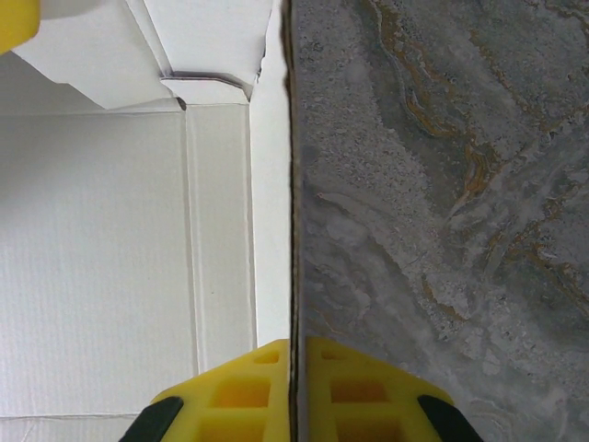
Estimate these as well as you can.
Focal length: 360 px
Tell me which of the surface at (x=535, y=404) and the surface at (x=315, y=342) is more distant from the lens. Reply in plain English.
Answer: Between the surface at (x=535, y=404) and the surface at (x=315, y=342), the greater distance from the camera belongs to the surface at (x=535, y=404).
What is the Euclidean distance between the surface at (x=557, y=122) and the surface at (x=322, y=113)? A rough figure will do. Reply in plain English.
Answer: Going straight from the surface at (x=557, y=122) to the surface at (x=322, y=113) covers 5 inches.
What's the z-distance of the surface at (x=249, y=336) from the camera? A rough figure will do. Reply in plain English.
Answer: In camera coordinates, the surface at (x=249, y=336) has a depth of 9 inches.
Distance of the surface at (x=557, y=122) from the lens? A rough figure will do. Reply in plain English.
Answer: The surface at (x=557, y=122) sits 8 inches from the camera.
